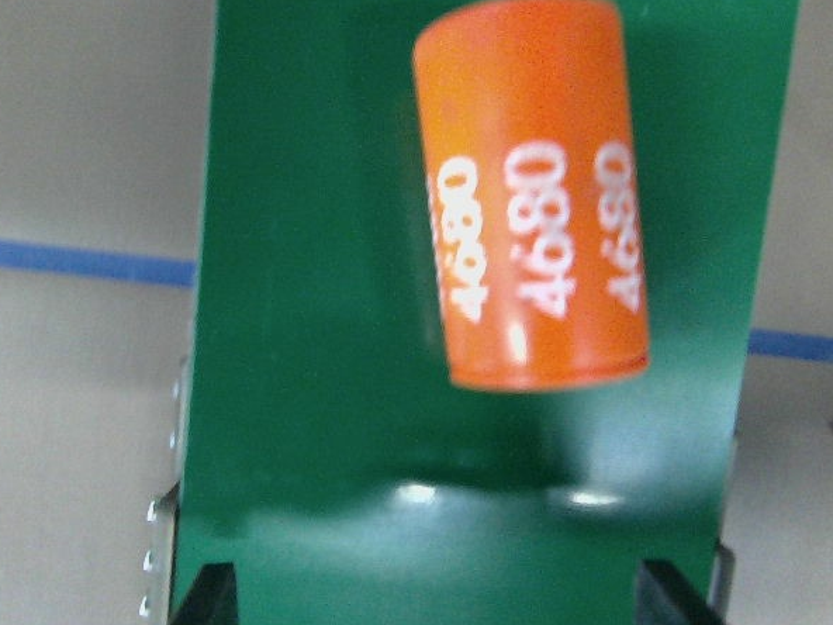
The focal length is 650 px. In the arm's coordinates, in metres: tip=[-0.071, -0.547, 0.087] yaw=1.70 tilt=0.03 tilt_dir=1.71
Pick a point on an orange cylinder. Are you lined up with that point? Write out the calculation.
Orange cylinder: pixel (519, 76)
Where the gripper would land: (431, 541)
Error right in the picture ≈ 0.015 m
Error up in the picture ≈ 0.113 m
Picture right, in the arm's axes = (cos(yaw), sin(yaw)) = (cos(1.70), sin(1.70)) = (-0.129, 0.992)
Picture up, in the arm's axes = (-sin(yaw), cos(yaw)) = (-0.992, -0.129)
Move = error right · picture right + error up · picture up = 0.015 · (-0.129, 0.992) + 0.113 · (-0.992, -0.129) = (-0.114, 0.000) m
New position = tip + move = (-0.071, -0.547) + (-0.114, 0.000) = (-0.185, -0.547) m
Distance to move = √((-0.114)² + 0.000²) = 0.114 m
Lined up (within 0.02 m)? 0.114 ≥ 0.02, so no
